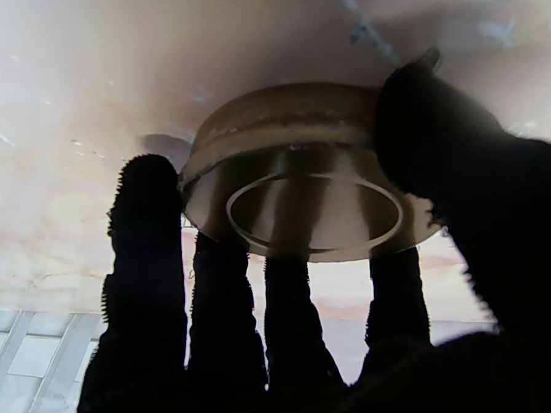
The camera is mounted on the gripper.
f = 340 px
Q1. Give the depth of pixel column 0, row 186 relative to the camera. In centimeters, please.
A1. The depth of pixel column 0, row 186 is 14.3 centimeters.

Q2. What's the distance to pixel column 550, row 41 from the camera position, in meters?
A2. Measured from the camera, pixel column 550, row 41 is 0.076 meters away.

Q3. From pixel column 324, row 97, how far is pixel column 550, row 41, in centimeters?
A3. As the crow flies, pixel column 324, row 97 to pixel column 550, row 41 is 5.4 centimeters.

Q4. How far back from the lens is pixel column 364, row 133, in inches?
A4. From where the picture was taken, pixel column 364, row 133 is about 3.4 inches away.

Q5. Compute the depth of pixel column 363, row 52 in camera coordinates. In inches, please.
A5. In camera coordinates, pixel column 363, row 52 has a depth of 3.2 inches.

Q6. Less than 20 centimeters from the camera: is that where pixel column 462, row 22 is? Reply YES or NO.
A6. YES

